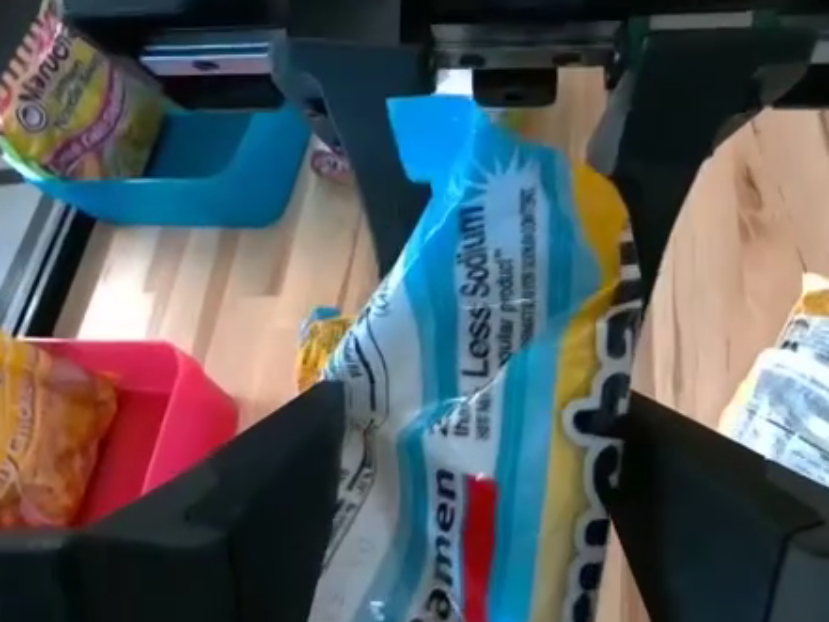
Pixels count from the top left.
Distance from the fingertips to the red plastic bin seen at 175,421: 23.7 cm.
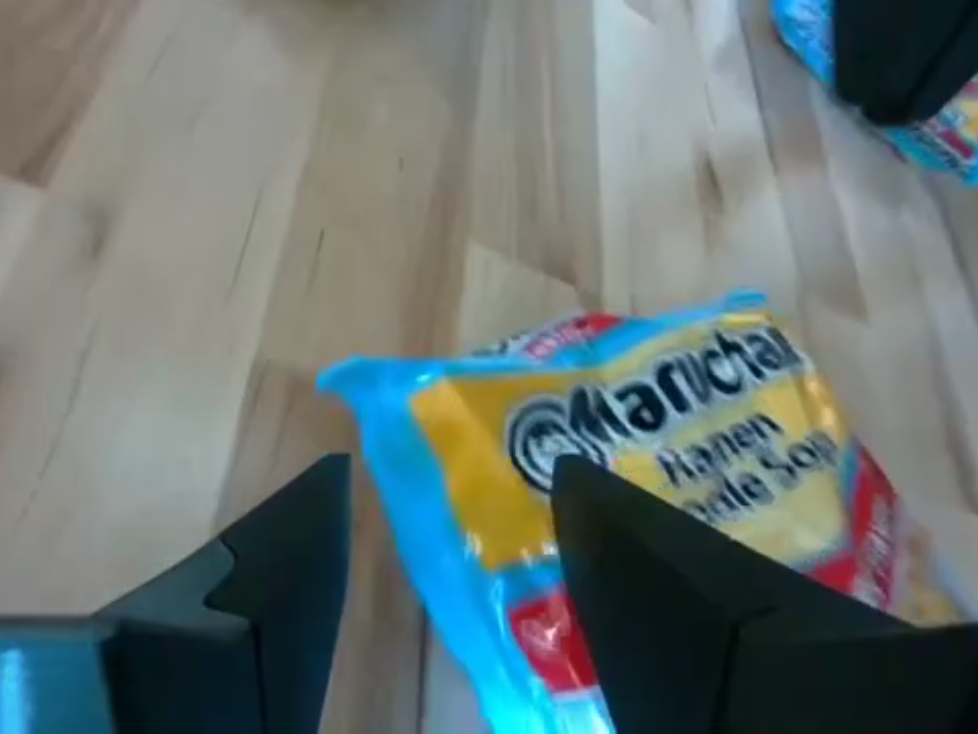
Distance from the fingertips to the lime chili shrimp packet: 5.5 cm.
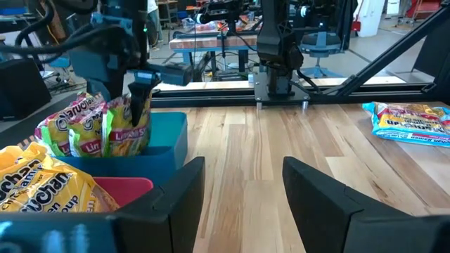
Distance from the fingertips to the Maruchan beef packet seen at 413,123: 42.2 cm.
